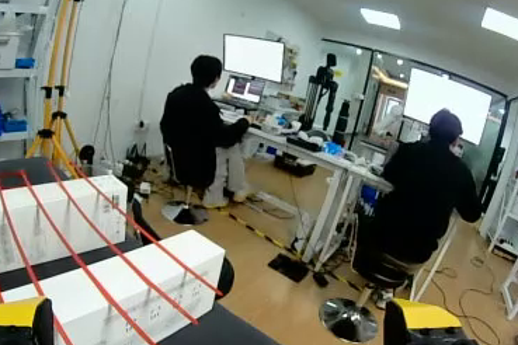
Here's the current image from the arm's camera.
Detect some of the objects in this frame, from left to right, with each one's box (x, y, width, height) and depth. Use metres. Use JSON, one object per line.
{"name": "computer monitor", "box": [223, 34, 62, 49], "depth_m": 2.356}
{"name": "computer monitor", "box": [226, 76, 38, 28], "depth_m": 2.541}

